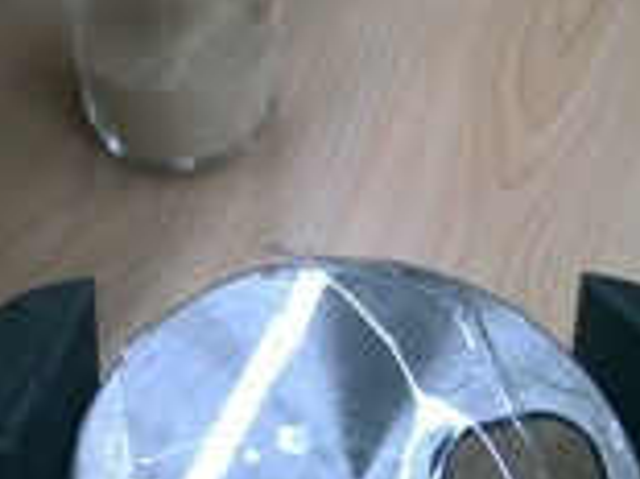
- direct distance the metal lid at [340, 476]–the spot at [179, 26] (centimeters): 28
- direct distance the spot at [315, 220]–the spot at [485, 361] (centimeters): 30
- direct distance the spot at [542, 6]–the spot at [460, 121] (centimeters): 11
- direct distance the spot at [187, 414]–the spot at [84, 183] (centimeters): 32
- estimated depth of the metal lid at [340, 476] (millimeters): 80
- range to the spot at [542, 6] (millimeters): 490
